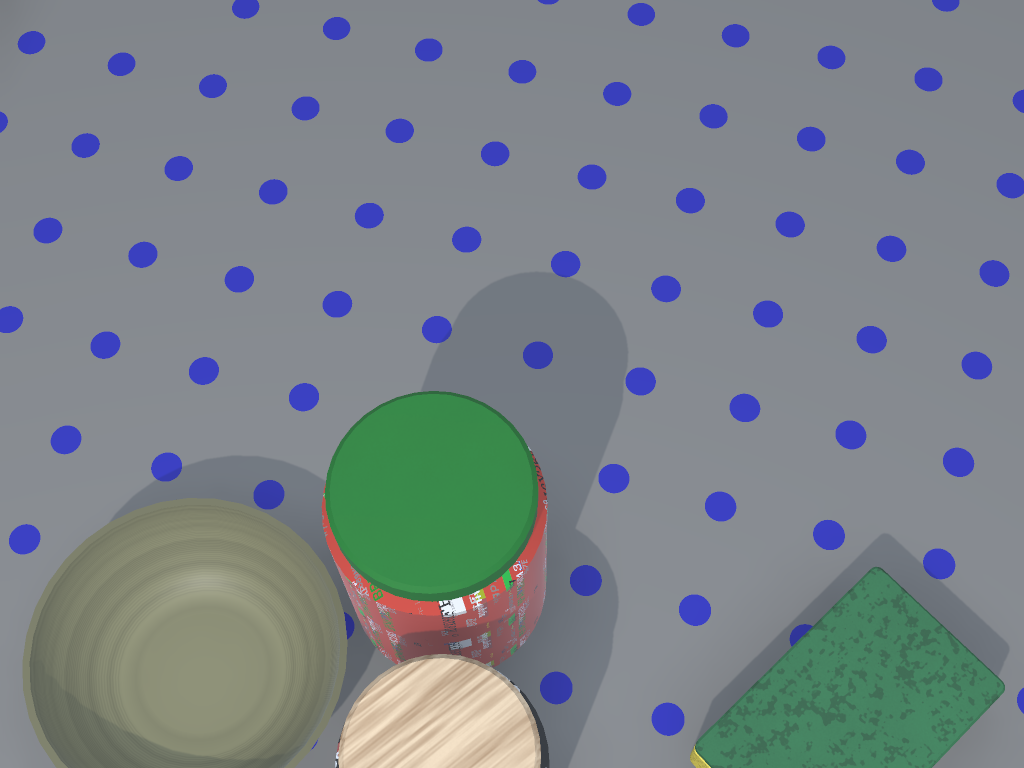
I want to know how far the bowl at pixel (186,643) is from the camera. [centimeters]
Answer: About 69.9 cm.
What's the 3D distance the spot at pixel (418,630) to the sponge at pixel (858,691) (centimeters)?
Answer: About 18.7 cm.
which is nearer, the jar at pixel (439,528) or the spot at pixel (872,305)
Answer: The jar at pixel (439,528).
Is the camera more than 150 cm away from the sponge at pixel (858,691)? Yes or no?
Answer: No.
Looking at this photo, would you say the spot at pixel (418,630) is nearer to the camera than the spot at pixel (912,496)? Yes or no?
Answer: Yes.
If I'm looking through this camera, how far away is the spot at pixel (445,581) (centimeters)?
Answer: About 57.3 cm.
